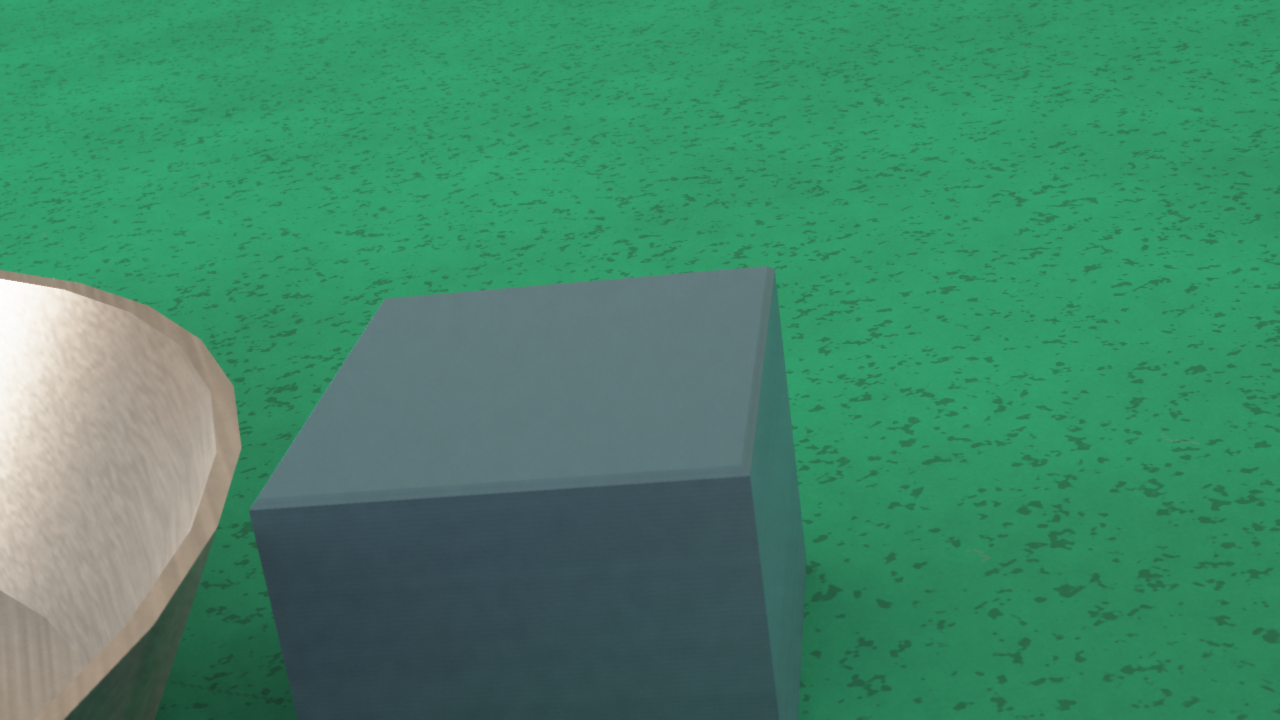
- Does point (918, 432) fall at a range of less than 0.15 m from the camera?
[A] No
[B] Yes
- [A] No
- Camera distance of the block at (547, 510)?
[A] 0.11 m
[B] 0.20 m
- [B] 0.20 m
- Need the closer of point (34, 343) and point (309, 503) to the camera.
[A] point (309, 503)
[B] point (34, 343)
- [A] point (309, 503)
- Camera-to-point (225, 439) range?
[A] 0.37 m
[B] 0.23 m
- [B] 0.23 m
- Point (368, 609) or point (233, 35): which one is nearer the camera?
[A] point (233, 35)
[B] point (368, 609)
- [B] point (368, 609)
